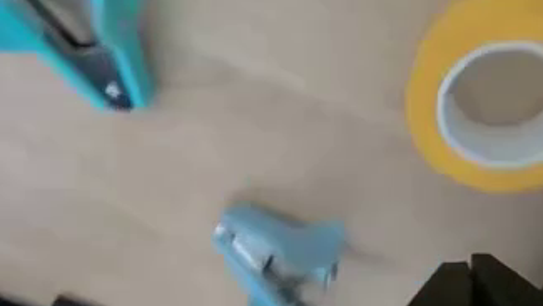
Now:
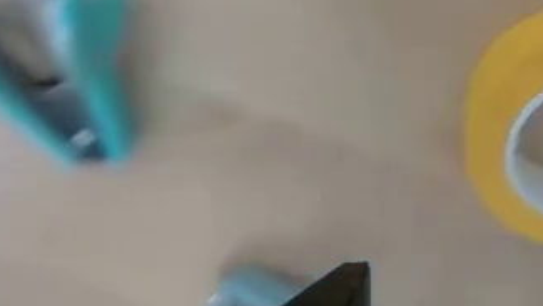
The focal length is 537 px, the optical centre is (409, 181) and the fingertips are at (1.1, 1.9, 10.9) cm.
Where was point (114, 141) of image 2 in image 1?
[137, 93]
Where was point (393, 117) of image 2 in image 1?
[358, 78]
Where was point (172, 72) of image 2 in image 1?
[184, 39]
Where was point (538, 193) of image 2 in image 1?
[462, 140]
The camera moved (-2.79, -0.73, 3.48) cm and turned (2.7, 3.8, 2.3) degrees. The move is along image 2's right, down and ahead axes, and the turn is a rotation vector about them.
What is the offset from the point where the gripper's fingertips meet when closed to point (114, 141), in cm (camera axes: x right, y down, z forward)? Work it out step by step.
In image 1: (137, 93)
Lens distortion: small
Without the rotation = (137, 93) rotated by (-2.7, -3.8, -2.3) degrees = (90, 128)
Shift in x = 90 - 114 = -24 px
Pixels from centre = 90 - 409 = -319 px
Depth = (focal length * move right - pixels from centre * move ahead) / shift = (537 * (-2.79) - (-319) * 3.48) / (-24) = (-1498.23 - (-1110.12)) / (-24) = -388.11 / (-24) = 16.2 cm
Right of the camera = (x - centre x) * depth / focal length = (114 - 409) * 16.2 / 537 = -8.9 cm
Down from the camera = (y - centre y) * depth / focal length = (141 - 181) * 16.2 / 537 = -1.2 cm
From the fingertips = (right, down, depth) - fingertips = (-8.9, -1.2, 16.2) - (1.1, 1.9, 10.9) = (-10.0, -3.1, 5.3) cm
Between the fingers? no
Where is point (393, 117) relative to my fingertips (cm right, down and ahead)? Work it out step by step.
In image 1: (358, 78)
Lens distortion: small
Without the rotation = (358, 78) rotated by (-2.7, -3.8, -2.3) degrees = (319, 106)
Shift in x = 319 - 393 = -74 px
Pixels from centre = 319 - 409 = -90 px
Depth = (focal length * move right - pixels from centre * move ahead) / shift = (537 * (-2.79) - (-90) * 3.48) / (-74) = (-1498.23 - (-313.2)) / (-74) = -1185.03 / (-74) = 16.0 cm
Right of the camera = (x - centre x) * depth / focal length = (393 - 409) * 16.0 / 537 = -0.5 cm
Down from the camera = (y - centre y) * depth / focal length = (117 - 181) * 16.0 / 537 = -1.9 cm
From the fingertips = (right, down, depth) - fingertips = (-0.5, -1.9, 16.0) - (1.1, 1.9, 10.9) = (-1.6, -3.8, 5.1) cm
Between the fingers? no
